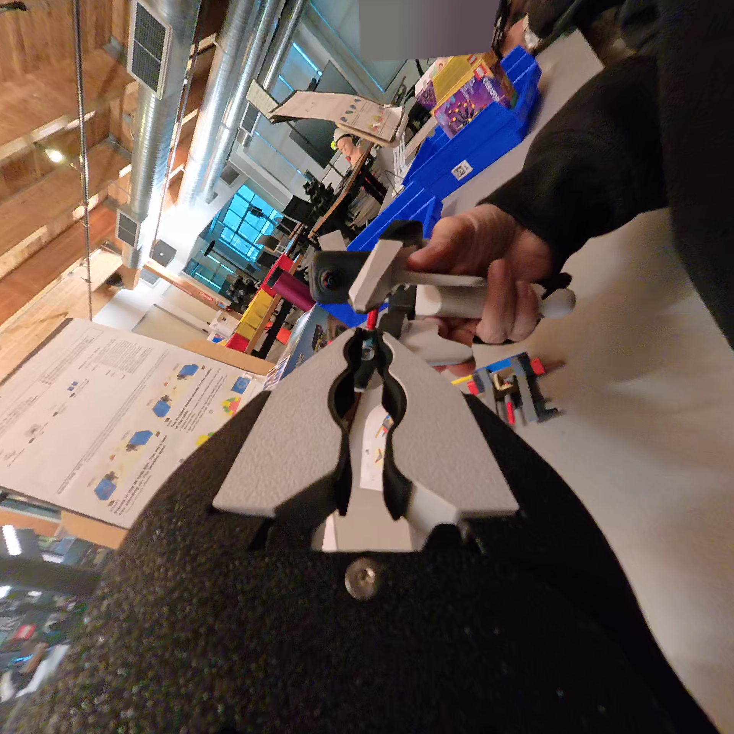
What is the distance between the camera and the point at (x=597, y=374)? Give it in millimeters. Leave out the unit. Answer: 252
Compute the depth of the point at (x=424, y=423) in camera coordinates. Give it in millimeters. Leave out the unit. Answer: 85
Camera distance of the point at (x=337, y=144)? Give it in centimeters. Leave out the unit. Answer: 356
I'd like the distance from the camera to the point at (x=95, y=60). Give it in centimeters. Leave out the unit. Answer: 328
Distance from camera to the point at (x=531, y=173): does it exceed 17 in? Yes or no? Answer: no
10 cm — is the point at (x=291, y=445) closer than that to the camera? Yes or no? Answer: yes
